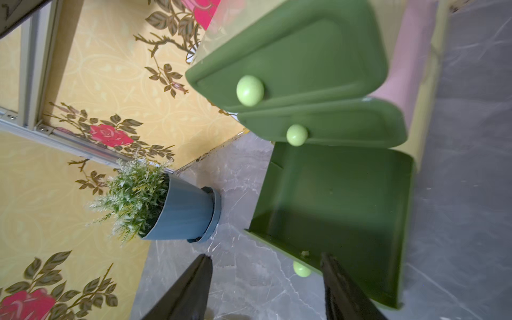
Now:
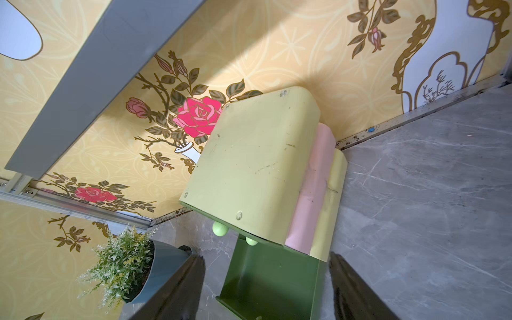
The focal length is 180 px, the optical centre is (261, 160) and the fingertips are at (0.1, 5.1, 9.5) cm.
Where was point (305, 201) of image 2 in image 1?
[412, 24]
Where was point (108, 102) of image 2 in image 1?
out of view
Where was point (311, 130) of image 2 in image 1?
out of view
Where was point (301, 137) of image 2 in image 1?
out of view
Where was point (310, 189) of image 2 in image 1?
[418, 8]
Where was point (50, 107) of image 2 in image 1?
out of view
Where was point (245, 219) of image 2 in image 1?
out of view
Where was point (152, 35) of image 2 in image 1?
out of view
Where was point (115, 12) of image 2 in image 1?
out of view
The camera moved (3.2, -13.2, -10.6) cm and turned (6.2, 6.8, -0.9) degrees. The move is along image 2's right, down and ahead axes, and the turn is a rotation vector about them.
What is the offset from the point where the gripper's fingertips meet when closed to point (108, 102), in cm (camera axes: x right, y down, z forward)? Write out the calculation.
Match in image 1: out of view, so can't triangulate
Depth by eye ~ 17.7 cm
Right of the camera ~ -15.1 cm
Down from the camera ~ -5.4 cm
From the fingertips = (right, down, depth) - fingertips = (-15.1, -5.4, 17.7) - (0.1, 5.1, 9.5) = (-15.2, -10.5, 8.2) cm
Between the fingers? no
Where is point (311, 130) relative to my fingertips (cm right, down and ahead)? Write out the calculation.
Match in image 1: out of view, so can't triangulate
Depth by eye ~ 26.0 cm
Right of the camera ~ 7.2 cm
Down from the camera ~ -4.1 cm
From the fingertips = (right, down, depth) - fingertips = (7.2, -4.1, 26.0) - (0.1, 5.1, 9.5) = (7.1, -9.2, 16.5) cm
Between the fingers? no
